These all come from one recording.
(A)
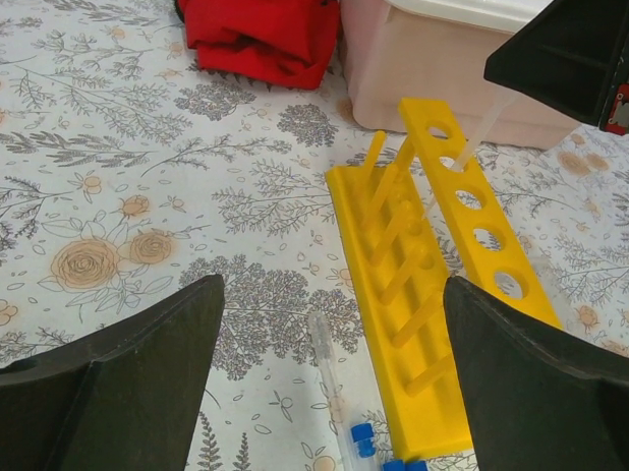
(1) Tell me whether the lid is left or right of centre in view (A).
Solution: right
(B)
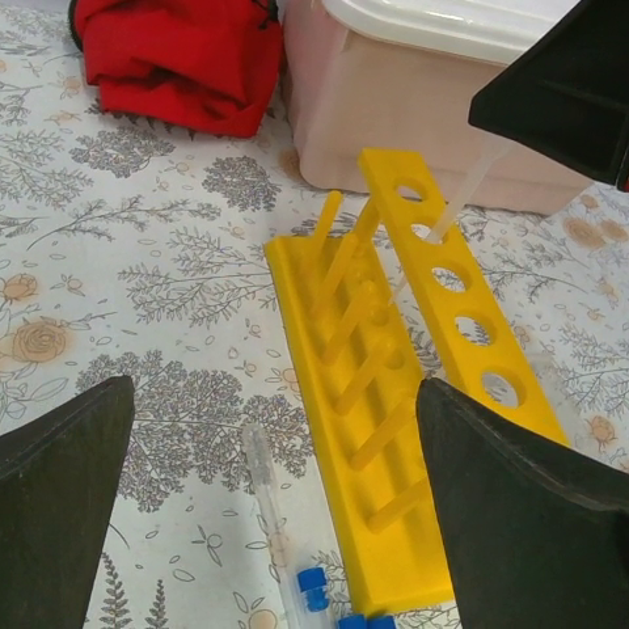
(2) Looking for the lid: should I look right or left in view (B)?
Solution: right
